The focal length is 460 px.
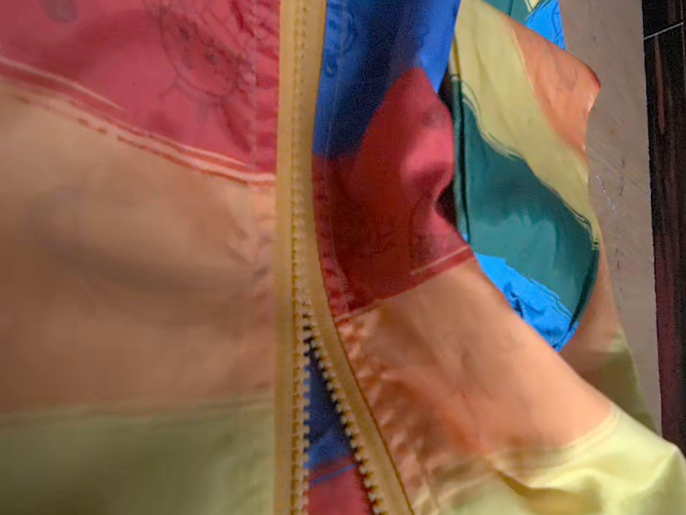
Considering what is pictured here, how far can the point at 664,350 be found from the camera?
54.4 cm

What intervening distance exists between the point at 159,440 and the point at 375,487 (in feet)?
0.19

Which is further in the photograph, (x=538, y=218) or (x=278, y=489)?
(x=538, y=218)

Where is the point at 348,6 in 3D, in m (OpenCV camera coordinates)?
(0.002, -0.074, 0.154)

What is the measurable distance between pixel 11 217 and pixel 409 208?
0.298 ft

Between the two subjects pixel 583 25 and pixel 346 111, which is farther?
pixel 583 25

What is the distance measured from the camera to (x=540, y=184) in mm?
209

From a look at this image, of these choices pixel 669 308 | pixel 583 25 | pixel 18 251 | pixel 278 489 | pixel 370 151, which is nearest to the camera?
pixel 18 251

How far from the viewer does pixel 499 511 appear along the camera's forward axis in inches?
4.70

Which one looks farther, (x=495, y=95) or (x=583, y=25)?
(x=583, y=25)

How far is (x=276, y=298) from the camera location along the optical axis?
12.5cm

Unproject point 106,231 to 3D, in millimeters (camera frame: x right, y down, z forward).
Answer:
(-47, -4, 95)

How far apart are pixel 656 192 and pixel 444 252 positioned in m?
0.58

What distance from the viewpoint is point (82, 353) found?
91 millimetres

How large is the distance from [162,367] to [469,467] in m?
0.09

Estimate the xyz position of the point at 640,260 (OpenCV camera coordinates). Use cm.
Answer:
(31.3, 0.5, 47.1)

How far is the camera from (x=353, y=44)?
0.15m

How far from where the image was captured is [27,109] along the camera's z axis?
8.7 cm

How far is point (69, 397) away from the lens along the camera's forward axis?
0.09 metres

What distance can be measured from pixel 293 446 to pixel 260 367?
23 millimetres

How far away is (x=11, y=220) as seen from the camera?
84mm

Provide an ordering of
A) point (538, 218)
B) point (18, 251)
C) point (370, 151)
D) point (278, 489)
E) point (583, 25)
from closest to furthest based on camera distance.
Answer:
point (18, 251) < point (278, 489) < point (370, 151) < point (538, 218) < point (583, 25)

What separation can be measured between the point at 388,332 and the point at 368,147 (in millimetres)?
52
